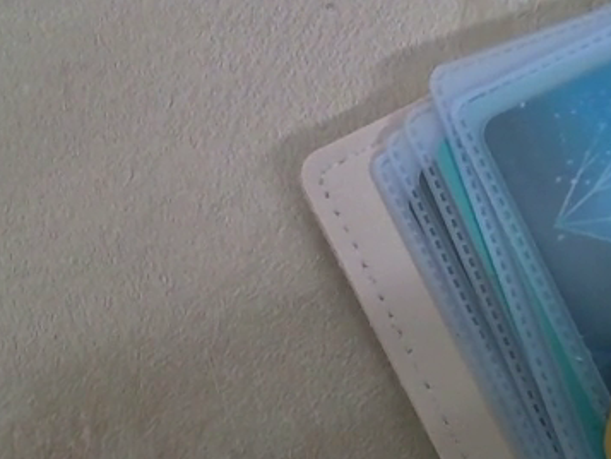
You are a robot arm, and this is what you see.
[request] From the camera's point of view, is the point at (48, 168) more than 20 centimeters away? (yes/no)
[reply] No
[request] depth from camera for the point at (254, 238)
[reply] About 11.5 centimeters
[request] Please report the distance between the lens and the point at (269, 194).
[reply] About 11.5 centimeters
